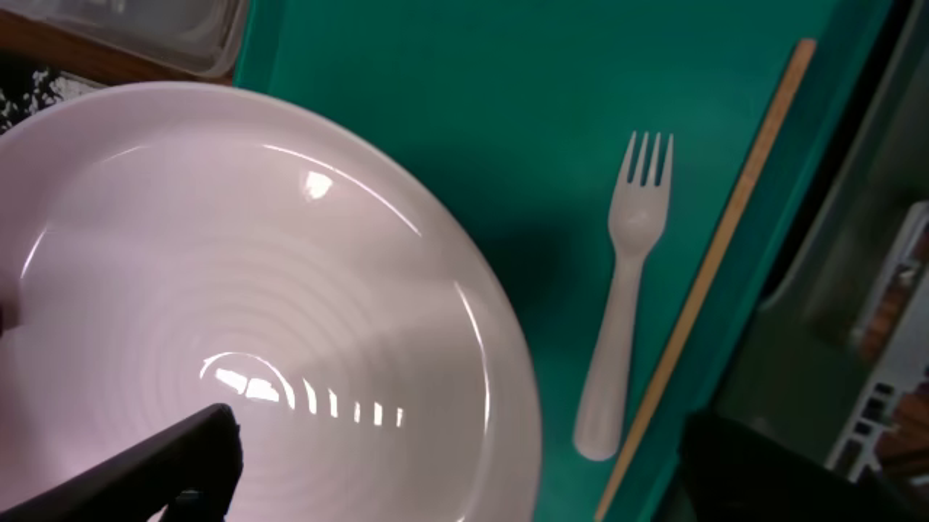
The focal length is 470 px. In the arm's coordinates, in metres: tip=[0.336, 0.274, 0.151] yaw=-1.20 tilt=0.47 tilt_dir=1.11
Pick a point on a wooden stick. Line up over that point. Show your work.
Wooden stick: at (804, 50)
Where the gripper would land: (558, 303)
Offset right in the picture ≈ 0.099 m
Offset up in the picture ≈ 0.114 m
Picture right, in the arm's axes = (cos(yaw), sin(yaw)) = (cos(-1.20), sin(-1.20)) = (0.362, -0.932)
Picture up, in the arm's axes = (-sin(yaw), cos(yaw)) = (0.932, 0.362)
Move = offset right × picture right + offset up × picture up = 0.099 × (0.362, -0.932) + 0.114 × (0.932, 0.362) = (0.142, -0.051) m
Target = tip + move = (0.336, 0.274) + (0.142, -0.051) = (0.478, 0.223) m
Length of the move = √(0.142² + (-0.051)²) = 0.151 m
Lined up before the move (within 0.02 m)? 0.151 ≥ 0.02, so no
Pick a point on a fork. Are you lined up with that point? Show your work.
Fork: at (640, 196)
Where the gripper would land: (558, 303)
Offset right in the picture ≈ 0.037 m
Offset up in the picture ≈ 0.053 m
Picture right, in the arm's axes = (cos(yaw), sin(yaw)) = (cos(-1.20), sin(-1.20)) = (0.362, -0.932)
Picture up, in the arm's axes = (-sin(yaw), cos(yaw)) = (0.932, 0.362)
Move = offset right × picture right + offset up × picture up = 0.037 × (0.362, -0.932) + 0.053 × (0.932, 0.362) = (0.063, -0.015) m
Target = tip + move = (0.336, 0.274) + (0.063, -0.015) = (0.399, 0.259) m
Length of the move = √(0.063² + (-0.015)²) = 0.065 m
Lined up (within 0.02 m)? 0.065 ≥ 0.02, so no
